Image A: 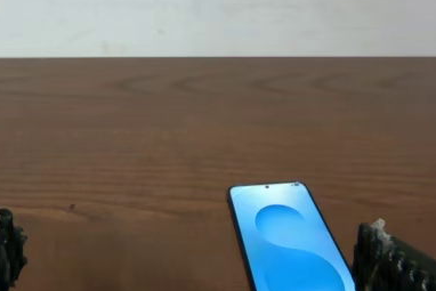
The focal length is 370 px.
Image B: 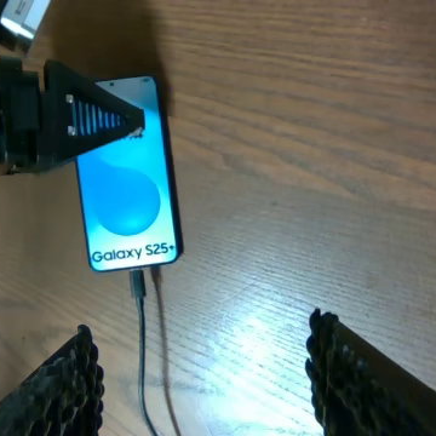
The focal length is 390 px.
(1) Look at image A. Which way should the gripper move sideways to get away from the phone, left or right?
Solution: left
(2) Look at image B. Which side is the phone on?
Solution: left
